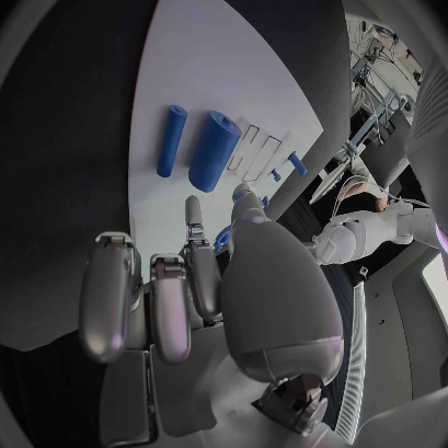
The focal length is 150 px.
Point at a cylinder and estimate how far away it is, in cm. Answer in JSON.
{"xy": [218, 138], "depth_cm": 11.2}
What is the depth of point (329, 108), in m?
0.223
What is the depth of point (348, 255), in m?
0.321
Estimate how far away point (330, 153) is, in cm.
47.8
